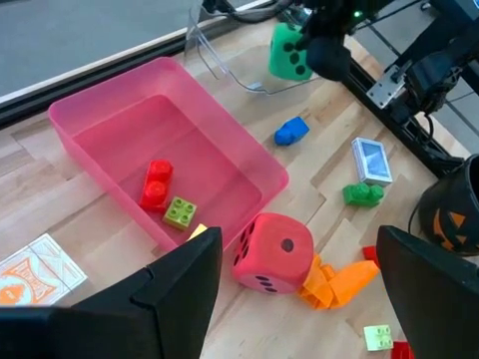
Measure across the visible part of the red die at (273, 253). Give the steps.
Actual span ≈ 8.9 cm
Endpoints: (240, 242), (309, 265)
Span in the image = √((309 − 240)² + (265 − 242)²) = 73 px
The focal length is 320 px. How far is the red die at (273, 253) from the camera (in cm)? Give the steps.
Depth = focal length × actual span / span in the image = 320 × 8.9 / 73 = 39.0 cm
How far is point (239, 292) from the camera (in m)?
0.42
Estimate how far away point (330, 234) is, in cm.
52.7
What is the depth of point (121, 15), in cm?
162.5
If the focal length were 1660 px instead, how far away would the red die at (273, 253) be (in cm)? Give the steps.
Depth = focal length × actual span / span in the image = 1660 × 8.9 / 73 = 202.4 cm
